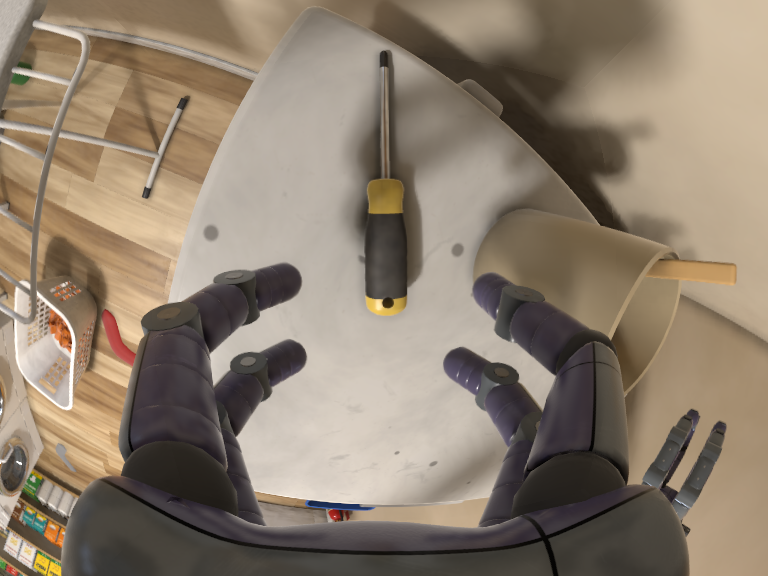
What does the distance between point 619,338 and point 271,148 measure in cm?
31.9

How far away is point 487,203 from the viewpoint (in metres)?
0.243

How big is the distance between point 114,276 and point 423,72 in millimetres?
1316

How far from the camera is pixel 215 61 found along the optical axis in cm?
65.1

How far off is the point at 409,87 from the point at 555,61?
196mm

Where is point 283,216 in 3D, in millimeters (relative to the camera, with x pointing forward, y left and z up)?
(204, 73, 52)

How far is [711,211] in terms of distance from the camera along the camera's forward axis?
217 millimetres

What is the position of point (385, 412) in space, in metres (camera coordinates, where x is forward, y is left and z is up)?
(0.301, -0.002, -0.134)

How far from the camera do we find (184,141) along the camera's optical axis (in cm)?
78.5

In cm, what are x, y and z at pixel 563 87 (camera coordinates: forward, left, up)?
(25.4, -21.6, 24.2)

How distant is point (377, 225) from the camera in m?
0.201

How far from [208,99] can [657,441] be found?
5.562ft

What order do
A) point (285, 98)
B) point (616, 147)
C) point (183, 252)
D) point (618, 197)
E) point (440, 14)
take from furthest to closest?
1. point (618, 197)
2. point (616, 147)
3. point (440, 14)
4. point (183, 252)
5. point (285, 98)

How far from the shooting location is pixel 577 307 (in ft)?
0.480

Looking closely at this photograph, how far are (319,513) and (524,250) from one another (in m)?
2.262

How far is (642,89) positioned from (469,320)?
0.312 metres

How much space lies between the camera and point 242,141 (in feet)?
0.577

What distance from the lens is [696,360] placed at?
43.1cm

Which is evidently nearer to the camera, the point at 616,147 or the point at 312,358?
the point at 312,358

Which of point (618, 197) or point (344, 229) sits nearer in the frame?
point (344, 229)

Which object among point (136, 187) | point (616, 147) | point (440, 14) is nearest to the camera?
point (440, 14)

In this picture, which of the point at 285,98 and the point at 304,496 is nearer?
the point at 285,98

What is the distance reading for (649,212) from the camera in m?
0.362
